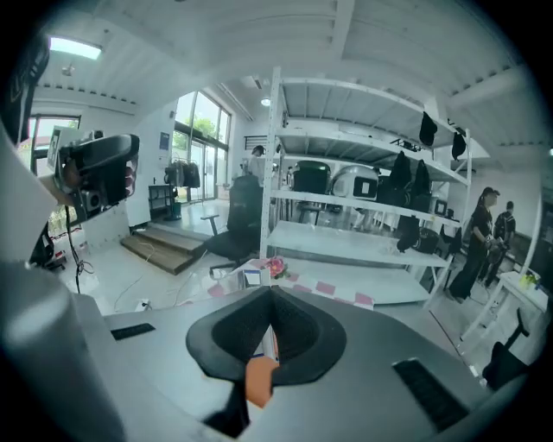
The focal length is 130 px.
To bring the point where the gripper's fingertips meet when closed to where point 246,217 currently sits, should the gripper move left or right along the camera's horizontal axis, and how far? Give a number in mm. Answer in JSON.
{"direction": "left", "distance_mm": 337}

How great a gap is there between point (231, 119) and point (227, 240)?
19.979 feet

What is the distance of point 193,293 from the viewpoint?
1104 mm

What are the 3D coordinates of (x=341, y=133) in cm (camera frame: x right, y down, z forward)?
(42.1, -55.9, 70.3)

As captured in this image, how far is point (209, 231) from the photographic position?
195.1 cm

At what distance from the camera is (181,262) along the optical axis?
1398 millimetres

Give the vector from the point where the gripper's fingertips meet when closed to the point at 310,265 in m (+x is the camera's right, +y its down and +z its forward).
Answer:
(0.425, 0.499, 1.417)

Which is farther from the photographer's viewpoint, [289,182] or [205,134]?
[205,134]

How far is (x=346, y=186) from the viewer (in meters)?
0.87

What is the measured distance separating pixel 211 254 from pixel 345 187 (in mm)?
1891

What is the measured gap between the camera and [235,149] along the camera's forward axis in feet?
17.36

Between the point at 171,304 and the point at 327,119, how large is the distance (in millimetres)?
2444

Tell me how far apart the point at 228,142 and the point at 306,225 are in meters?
5.76

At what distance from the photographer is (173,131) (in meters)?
2.50

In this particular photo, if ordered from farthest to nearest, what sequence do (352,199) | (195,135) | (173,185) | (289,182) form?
(195,135)
(173,185)
(289,182)
(352,199)

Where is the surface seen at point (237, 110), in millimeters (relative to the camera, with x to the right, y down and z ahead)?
(-1742, -4887, 4735)

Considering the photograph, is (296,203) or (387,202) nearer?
(387,202)

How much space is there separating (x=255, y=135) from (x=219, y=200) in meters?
3.38

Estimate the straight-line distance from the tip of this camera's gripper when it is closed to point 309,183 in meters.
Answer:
0.96

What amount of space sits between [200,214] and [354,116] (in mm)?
3387

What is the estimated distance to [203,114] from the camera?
11.430ft

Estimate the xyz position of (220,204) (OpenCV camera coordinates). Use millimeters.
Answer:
(-2005, -581, 4519)

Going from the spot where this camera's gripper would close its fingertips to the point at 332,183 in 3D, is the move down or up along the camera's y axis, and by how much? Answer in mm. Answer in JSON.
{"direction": "up", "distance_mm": 351}

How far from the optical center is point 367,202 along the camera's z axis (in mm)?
784

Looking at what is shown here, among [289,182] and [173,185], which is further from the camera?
[173,185]

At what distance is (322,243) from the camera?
1.03m

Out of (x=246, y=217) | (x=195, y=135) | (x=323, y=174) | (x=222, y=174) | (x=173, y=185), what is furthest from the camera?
(x=222, y=174)
